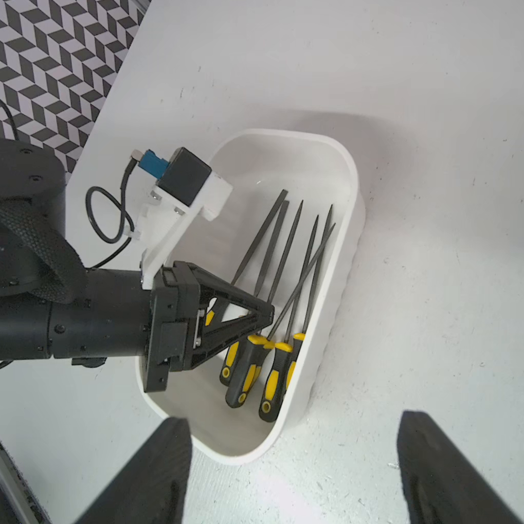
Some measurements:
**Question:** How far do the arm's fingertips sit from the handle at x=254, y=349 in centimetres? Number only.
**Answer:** 21.7

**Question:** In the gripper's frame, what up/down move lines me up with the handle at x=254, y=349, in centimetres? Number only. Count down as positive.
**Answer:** 14.0

